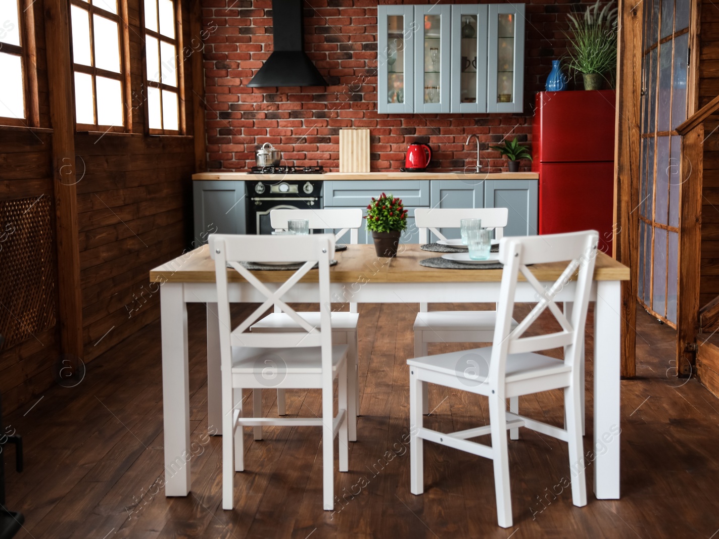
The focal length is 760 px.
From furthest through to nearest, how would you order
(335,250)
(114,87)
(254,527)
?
(114,87) > (335,250) > (254,527)

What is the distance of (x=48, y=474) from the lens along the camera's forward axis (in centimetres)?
257

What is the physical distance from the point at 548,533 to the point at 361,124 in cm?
477

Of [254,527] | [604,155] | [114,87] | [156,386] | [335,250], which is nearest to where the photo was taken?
[254,527]

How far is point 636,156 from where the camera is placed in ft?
11.7

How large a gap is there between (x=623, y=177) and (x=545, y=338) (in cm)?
173

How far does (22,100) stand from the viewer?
3473 mm

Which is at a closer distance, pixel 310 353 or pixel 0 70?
pixel 310 353

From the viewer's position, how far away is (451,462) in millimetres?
2632

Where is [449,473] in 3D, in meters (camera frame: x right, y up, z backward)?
(0.30, -0.68, -2.54)

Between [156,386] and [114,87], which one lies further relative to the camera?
[114,87]

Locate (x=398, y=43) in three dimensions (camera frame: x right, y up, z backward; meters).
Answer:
(0.31, 1.78, -6.01)

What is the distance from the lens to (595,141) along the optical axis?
5.60 meters

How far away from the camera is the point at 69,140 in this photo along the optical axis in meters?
3.70

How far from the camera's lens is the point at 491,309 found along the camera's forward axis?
5291mm

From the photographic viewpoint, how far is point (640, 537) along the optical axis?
2.08 metres

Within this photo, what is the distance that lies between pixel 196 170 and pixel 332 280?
4282mm

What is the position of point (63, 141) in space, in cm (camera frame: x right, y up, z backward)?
(-141, 61, -366)

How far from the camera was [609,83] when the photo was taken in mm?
5679

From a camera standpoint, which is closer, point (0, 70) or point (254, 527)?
point (254, 527)

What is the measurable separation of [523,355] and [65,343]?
7.87 ft

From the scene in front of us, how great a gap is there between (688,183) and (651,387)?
956 mm

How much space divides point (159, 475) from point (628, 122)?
258cm
